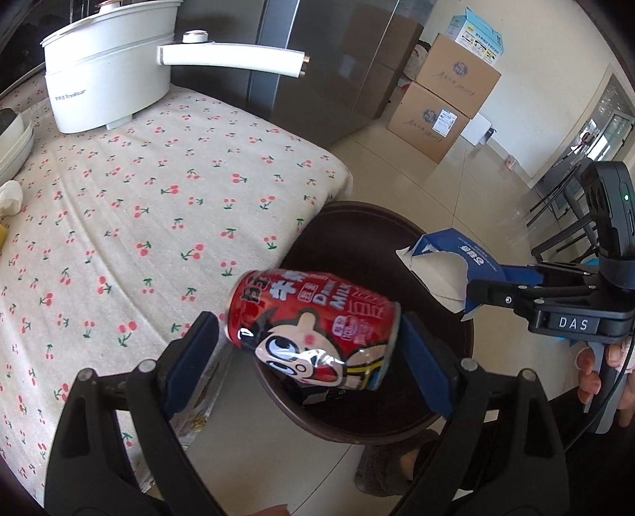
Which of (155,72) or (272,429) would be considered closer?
(155,72)

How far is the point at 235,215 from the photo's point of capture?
0.194m

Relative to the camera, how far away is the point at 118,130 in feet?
0.742

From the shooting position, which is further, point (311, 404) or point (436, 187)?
point (436, 187)

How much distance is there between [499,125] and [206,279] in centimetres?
272.8

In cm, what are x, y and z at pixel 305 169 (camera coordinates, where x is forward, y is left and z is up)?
(24.8, 0.1, 8.4)

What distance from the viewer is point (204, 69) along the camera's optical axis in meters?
0.379

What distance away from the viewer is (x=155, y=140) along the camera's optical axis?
9.04 inches

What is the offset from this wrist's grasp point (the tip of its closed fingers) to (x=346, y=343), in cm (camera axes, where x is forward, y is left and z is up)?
(-3.6, -1.6, -0.4)

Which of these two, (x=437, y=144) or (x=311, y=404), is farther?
(x=437, y=144)

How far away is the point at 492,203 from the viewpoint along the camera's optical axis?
1063mm

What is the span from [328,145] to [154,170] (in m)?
0.648

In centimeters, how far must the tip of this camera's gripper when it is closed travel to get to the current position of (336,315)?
3.4

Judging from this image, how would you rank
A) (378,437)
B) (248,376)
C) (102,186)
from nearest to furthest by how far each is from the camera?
(378,437) → (102,186) → (248,376)

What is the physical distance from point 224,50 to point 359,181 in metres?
0.605

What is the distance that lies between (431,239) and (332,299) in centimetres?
14.5

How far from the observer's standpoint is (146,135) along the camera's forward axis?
0.762 feet

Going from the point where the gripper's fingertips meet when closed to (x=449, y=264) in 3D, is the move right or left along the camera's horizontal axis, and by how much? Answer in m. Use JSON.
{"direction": "right", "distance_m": 0.119}

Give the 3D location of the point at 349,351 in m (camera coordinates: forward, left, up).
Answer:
(0.094, -0.017, -0.042)

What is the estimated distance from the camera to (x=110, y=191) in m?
0.175

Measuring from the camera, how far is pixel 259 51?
0.750ft

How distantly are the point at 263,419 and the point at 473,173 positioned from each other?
62.03 inches

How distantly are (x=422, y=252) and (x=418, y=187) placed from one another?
773 millimetres

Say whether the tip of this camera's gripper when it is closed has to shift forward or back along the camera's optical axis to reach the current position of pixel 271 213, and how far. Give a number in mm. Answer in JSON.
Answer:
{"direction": "forward", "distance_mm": 72}

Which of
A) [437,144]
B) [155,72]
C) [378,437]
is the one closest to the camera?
[378,437]

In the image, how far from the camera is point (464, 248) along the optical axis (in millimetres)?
189

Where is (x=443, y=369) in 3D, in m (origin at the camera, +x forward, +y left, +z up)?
(0.067, -0.047, -0.041)
